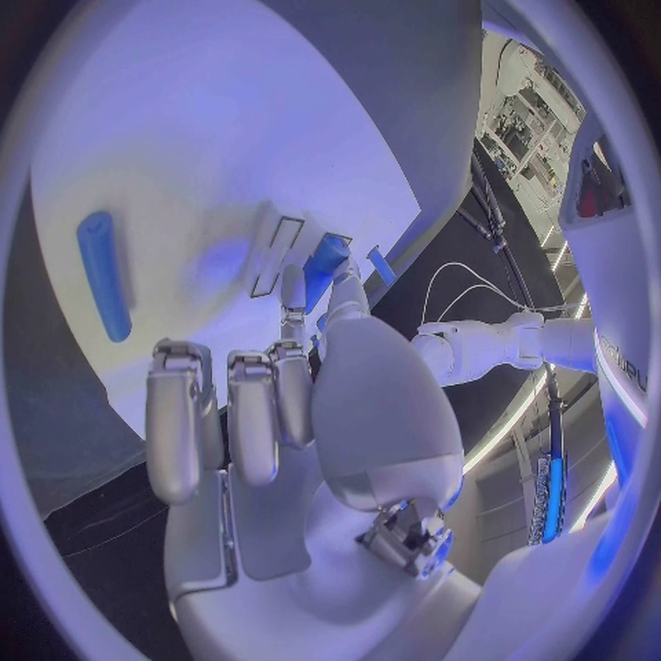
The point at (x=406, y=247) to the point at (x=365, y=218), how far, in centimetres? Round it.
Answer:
28
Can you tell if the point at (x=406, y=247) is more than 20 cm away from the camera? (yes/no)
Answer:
Yes
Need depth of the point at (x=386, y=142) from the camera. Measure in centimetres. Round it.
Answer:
11
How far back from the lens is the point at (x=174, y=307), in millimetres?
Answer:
91
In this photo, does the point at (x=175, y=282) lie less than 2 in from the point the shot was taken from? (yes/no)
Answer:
No
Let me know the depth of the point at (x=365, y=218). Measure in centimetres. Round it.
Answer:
17
